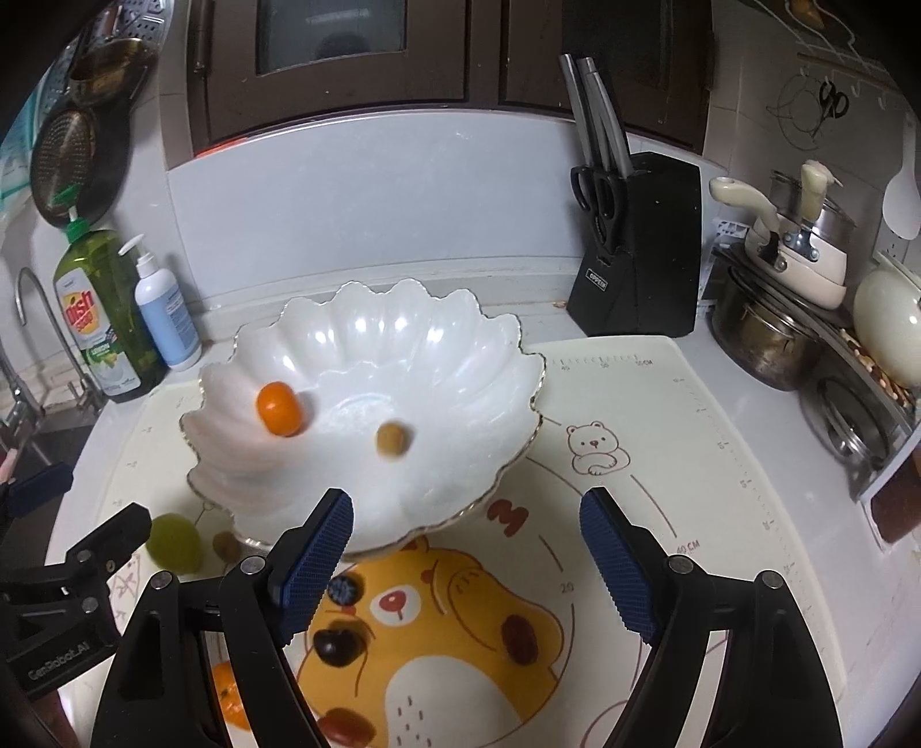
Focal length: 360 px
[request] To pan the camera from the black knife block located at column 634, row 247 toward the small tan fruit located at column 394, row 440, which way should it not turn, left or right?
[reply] right
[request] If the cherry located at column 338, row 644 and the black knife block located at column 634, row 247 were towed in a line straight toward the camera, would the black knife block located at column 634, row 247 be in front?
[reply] no
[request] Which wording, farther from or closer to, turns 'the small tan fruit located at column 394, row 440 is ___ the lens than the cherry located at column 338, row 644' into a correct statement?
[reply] farther from
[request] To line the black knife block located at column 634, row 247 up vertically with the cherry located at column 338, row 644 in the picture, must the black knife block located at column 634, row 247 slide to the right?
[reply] no
